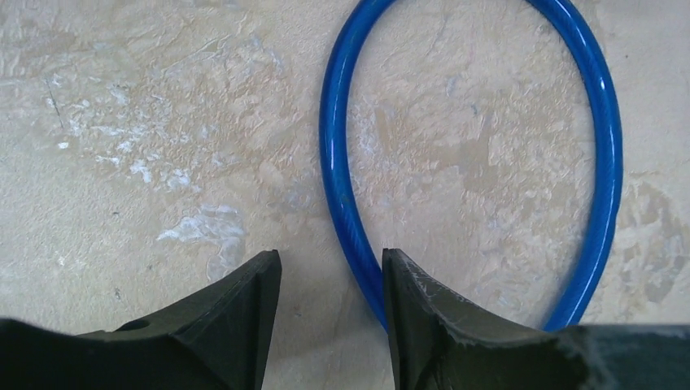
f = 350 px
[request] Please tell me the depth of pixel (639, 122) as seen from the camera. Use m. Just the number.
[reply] 0.215
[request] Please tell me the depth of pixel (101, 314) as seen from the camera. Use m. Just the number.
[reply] 0.134
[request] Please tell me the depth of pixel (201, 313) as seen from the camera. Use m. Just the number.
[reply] 0.080
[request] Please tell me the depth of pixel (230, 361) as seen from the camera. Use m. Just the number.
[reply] 0.086
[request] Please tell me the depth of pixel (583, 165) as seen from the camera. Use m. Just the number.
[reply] 0.202
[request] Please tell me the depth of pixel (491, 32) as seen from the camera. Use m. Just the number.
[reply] 0.186
